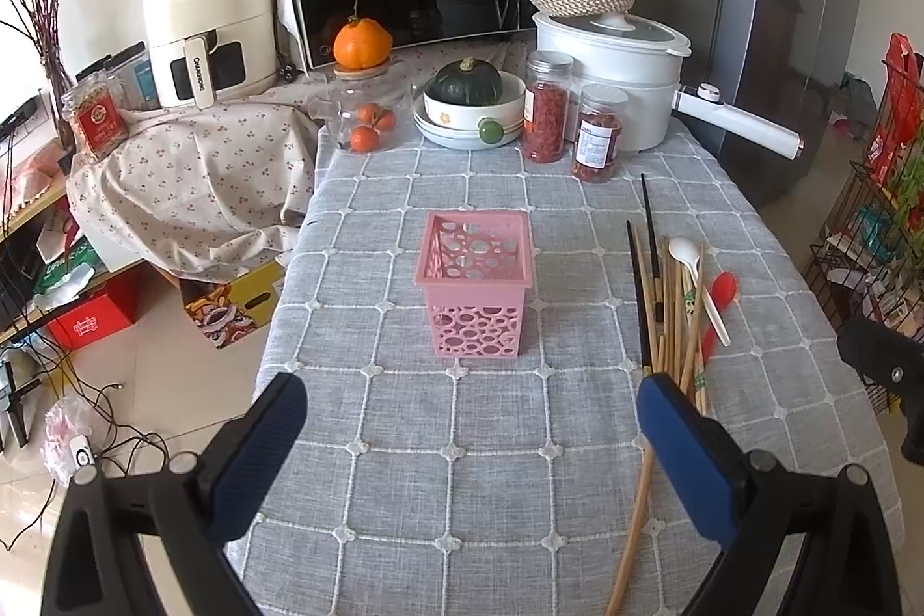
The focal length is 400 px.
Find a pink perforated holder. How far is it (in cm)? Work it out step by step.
Position in the image: (475, 256)
Opposite edges: (474, 211), (474, 356)
Size in the image = 356 - 211 = 145 px
True size ~ 11.6 cm
Depth = focal length * true size / size in the image = 400 * 11.6 / 145 = 32.0 cm
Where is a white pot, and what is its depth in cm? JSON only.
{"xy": [630, 53], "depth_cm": 41.9}
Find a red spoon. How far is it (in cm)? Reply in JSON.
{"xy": [724, 288], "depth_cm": 35.5}
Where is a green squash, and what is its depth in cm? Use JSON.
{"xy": [472, 80], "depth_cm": 50.9}
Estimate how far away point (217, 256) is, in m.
0.609
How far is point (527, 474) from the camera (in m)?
0.255
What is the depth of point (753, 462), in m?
0.062
